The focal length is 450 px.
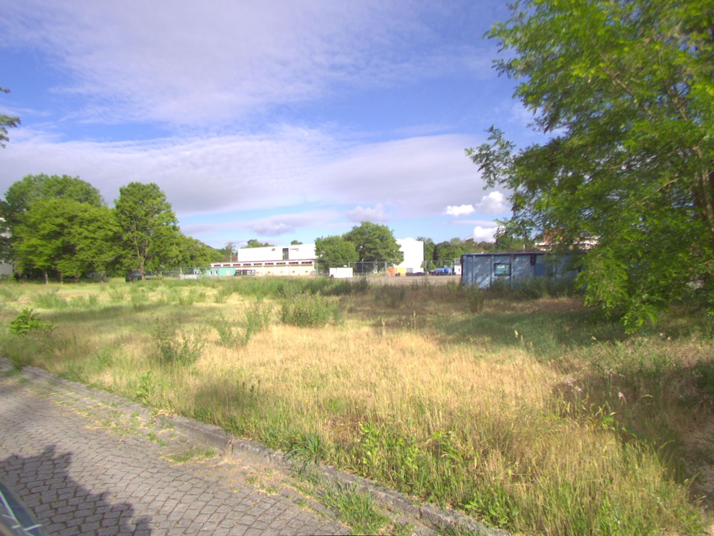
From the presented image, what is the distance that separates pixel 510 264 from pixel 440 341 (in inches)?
394

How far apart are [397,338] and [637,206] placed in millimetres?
4480

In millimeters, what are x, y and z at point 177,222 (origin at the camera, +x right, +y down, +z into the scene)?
(-21223, -5238, 52284)

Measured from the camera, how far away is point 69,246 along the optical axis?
180ft

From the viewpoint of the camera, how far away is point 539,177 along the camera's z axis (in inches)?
327

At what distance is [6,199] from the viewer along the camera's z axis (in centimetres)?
6957

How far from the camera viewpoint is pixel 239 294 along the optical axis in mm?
24308

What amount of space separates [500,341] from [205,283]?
37.0m

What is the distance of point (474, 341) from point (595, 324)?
7.13 feet

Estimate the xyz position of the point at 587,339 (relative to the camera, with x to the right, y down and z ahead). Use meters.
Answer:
(3.68, 1.11, 7.17)

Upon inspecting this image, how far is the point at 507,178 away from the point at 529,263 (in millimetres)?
8906

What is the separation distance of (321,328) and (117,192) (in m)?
47.7

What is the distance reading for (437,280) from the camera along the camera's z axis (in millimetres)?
17810

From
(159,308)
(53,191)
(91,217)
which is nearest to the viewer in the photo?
(159,308)

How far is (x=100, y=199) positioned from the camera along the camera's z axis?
2955 inches

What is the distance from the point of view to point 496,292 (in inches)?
652

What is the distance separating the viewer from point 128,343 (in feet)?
30.8

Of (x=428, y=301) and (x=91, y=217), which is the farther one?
(x=91, y=217)

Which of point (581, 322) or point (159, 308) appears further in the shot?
point (159, 308)

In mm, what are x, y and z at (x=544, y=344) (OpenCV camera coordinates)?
(3013, 1195, 7227)

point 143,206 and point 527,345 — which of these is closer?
point 527,345

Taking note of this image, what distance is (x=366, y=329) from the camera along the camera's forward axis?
9571mm

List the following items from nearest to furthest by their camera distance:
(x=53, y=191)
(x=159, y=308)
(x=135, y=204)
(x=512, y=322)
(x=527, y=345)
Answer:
(x=527, y=345)
(x=512, y=322)
(x=159, y=308)
(x=135, y=204)
(x=53, y=191)
